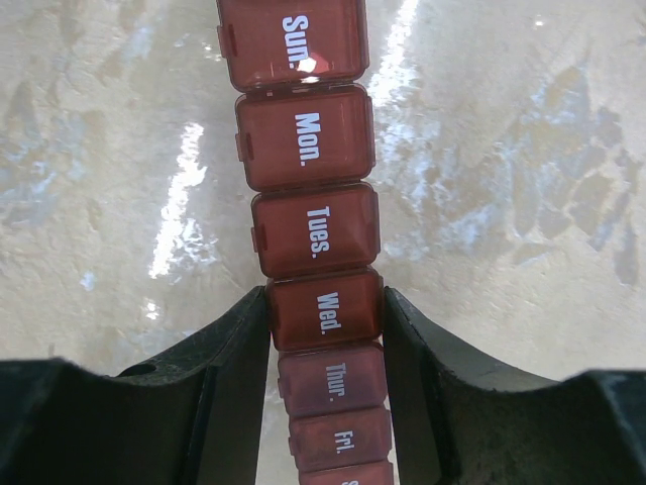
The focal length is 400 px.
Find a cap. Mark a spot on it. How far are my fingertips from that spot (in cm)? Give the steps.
Where the fingertips would meet: pixel (327, 296), depth: about 14.9 cm
Cap: pixel (306, 138), depth: about 11.6 cm
Ahead = object depth - fingertip depth = 11.6 - 14.9 = -3.3 cm
Right of the fingertips: about -0.6 cm
Down from the fingertips: about -5.0 cm
Total distance = sqrt(ahead^2 + right^2 + down^2) = sqrt((-3.3)^2 + (-0.6)^2 + (-5.0)^2) = 6.0 cm
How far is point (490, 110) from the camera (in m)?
0.187
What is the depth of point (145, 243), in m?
0.183
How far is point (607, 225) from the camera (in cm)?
20.2
